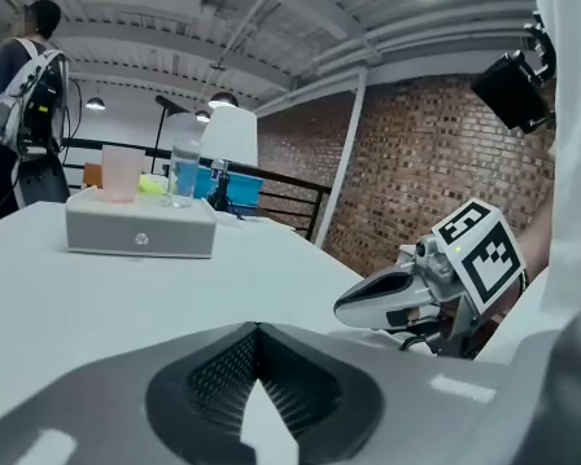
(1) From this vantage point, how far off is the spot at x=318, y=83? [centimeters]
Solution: 262.5 cm
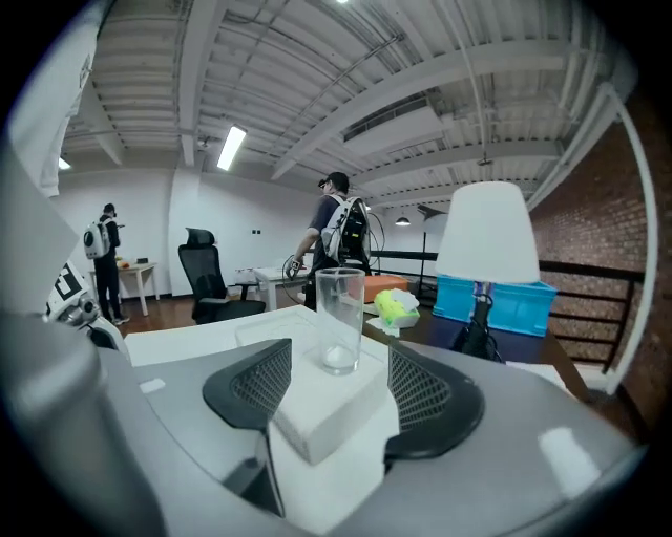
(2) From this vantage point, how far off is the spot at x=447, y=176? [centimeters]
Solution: 334.7 cm
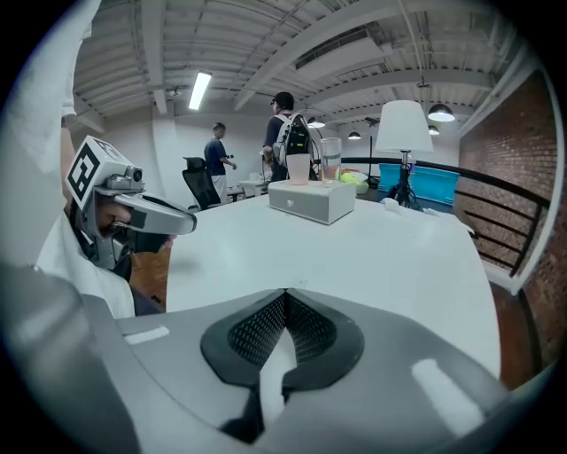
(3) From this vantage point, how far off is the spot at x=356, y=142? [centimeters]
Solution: 455.2 cm
